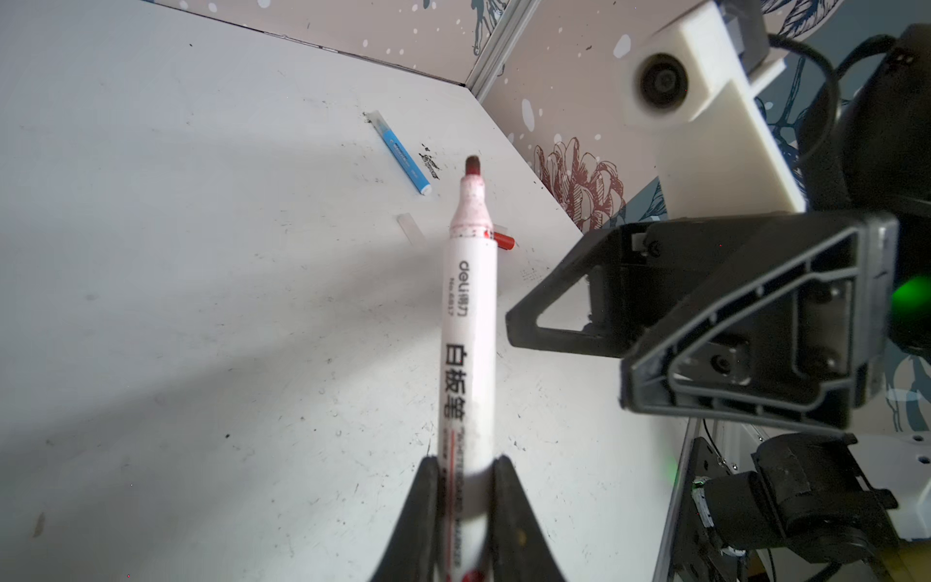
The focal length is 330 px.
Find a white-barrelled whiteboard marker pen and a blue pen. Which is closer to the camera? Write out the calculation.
White-barrelled whiteboard marker pen: pixel (470, 271), depth ≈ 8.9 cm
Blue pen: pixel (402, 156), depth ≈ 41.9 cm
Compare the depths: 8.9 < 41.9
Closer: white-barrelled whiteboard marker pen
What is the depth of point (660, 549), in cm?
31.7
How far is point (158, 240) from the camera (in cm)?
22.2
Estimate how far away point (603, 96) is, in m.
0.612
